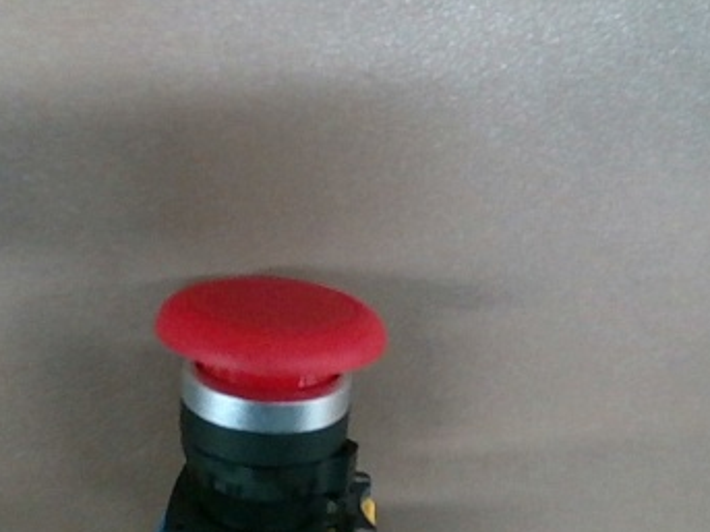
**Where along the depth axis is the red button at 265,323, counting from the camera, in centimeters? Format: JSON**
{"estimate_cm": 13.1}

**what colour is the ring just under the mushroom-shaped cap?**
shiny silver

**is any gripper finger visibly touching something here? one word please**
no

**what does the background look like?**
it's a plain, greyish-brown surface with some soft shadows on it.

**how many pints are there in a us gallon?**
there are 8 pints in a us gallon.

